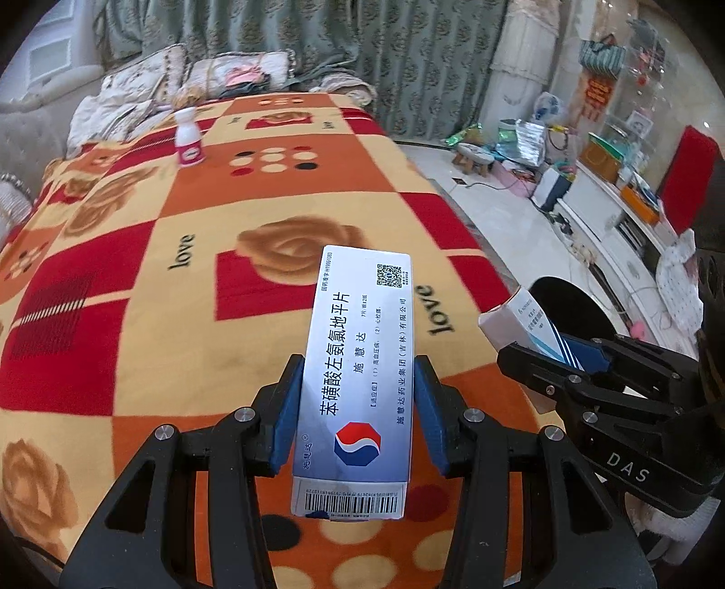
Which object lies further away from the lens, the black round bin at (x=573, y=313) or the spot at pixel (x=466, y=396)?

the black round bin at (x=573, y=313)

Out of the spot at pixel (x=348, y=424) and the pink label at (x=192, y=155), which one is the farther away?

the pink label at (x=192, y=155)

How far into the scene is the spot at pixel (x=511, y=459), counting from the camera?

approximately 6.3 cm

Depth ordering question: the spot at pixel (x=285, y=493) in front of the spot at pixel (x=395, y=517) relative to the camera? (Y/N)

N

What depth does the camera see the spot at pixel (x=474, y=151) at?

approximately 157.6 cm

